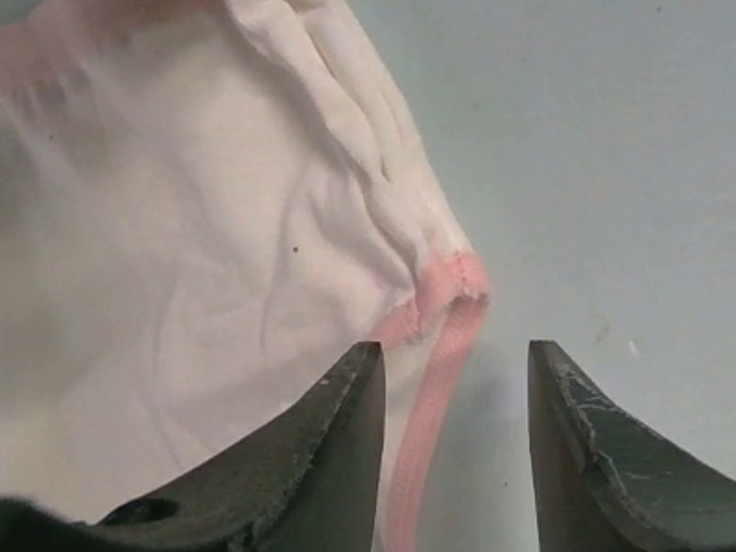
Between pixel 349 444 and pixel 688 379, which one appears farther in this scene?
pixel 688 379

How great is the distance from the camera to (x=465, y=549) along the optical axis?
0.599ft

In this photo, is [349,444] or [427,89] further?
[427,89]

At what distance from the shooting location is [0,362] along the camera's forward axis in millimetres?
229

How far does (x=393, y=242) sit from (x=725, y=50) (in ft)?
0.246

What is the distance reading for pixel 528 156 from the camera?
0.528 ft

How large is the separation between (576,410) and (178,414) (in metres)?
0.123

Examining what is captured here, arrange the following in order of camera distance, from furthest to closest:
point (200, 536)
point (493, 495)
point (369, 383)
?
point (493, 495), point (369, 383), point (200, 536)

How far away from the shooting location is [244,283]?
18.6 centimetres

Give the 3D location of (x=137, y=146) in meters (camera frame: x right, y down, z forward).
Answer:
(-0.054, -0.031, 0.194)

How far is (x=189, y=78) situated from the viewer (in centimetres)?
18.4

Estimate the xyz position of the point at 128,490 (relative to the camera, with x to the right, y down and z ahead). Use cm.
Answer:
(-6.2, 5.6, 21.8)

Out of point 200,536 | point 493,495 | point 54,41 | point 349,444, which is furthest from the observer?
point 54,41

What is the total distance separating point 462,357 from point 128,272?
0.287 feet

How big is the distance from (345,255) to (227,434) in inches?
2.21

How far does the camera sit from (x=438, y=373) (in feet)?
0.561

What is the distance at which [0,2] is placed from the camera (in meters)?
0.221

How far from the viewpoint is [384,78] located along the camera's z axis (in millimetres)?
168

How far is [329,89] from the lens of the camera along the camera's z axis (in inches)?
6.51

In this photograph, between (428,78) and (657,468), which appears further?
(428,78)

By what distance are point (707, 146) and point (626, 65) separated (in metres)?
0.022

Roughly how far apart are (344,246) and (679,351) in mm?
73

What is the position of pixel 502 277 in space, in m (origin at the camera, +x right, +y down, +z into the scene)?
(0.029, 0.000, 0.168)
